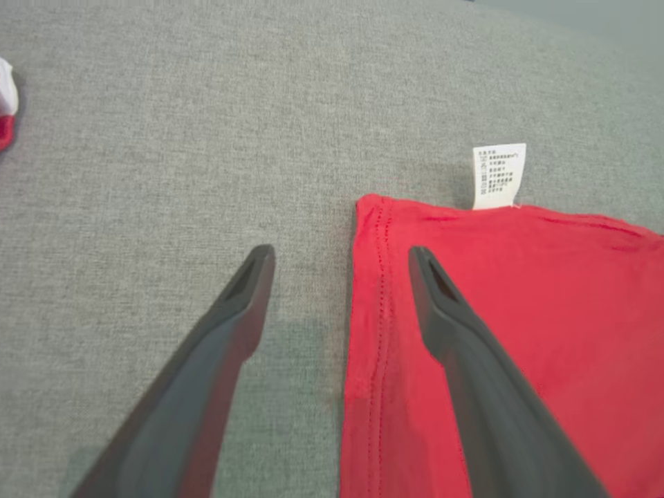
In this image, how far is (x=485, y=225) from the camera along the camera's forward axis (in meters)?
0.179

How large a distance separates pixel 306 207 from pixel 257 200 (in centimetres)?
2.4

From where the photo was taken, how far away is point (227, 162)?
165mm

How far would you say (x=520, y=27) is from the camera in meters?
0.253

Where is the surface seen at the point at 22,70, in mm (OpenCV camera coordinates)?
(-155, -89, 160)

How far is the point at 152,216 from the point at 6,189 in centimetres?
6.5

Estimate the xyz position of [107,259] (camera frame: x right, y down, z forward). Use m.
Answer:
(-0.096, 0.005, 0.144)

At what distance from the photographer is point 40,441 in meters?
0.125

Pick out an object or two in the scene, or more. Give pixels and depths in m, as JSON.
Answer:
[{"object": "hem", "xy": [367, 291], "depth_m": 0.156}]

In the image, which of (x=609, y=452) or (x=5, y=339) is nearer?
(x=5, y=339)

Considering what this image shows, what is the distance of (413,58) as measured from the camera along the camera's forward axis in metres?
0.210

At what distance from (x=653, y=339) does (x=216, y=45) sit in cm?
29.3

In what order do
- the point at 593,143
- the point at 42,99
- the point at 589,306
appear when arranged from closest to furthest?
the point at 42,99 → the point at 589,306 → the point at 593,143

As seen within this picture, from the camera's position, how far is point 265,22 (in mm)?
195

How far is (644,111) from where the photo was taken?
9.66 inches

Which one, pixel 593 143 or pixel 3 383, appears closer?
pixel 3 383

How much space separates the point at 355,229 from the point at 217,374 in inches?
4.33

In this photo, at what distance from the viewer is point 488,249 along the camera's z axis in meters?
0.178
